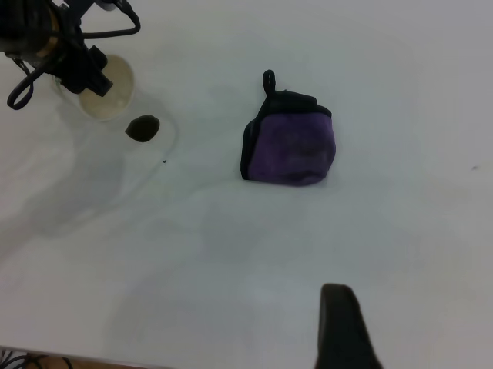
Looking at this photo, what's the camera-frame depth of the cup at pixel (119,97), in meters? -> Roughly 0.613 m.
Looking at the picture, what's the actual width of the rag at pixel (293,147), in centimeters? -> I'd say 11.3 cm.
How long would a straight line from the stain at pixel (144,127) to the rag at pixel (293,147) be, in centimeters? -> My estimate is 20.1 cm.
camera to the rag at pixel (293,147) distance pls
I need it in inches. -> Estimated at 22.1 in.
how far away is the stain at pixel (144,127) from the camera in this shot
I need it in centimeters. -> Depth: 61.9 cm.
